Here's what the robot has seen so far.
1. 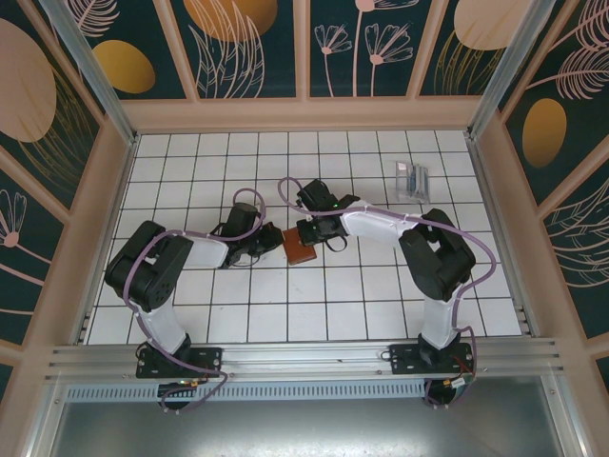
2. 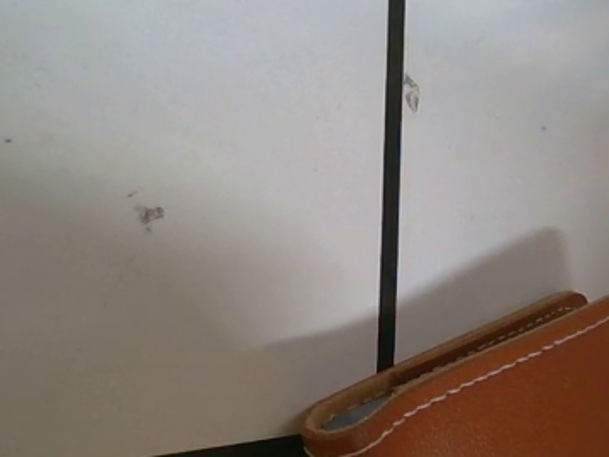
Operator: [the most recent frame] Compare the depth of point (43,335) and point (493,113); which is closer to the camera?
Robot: Point (43,335)
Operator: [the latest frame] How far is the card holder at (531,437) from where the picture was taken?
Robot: 10.4 centimeters
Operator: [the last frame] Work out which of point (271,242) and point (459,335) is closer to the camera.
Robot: Point (271,242)
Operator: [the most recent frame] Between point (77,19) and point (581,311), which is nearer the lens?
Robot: Point (77,19)
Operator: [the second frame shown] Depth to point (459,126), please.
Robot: 12.0 centimeters
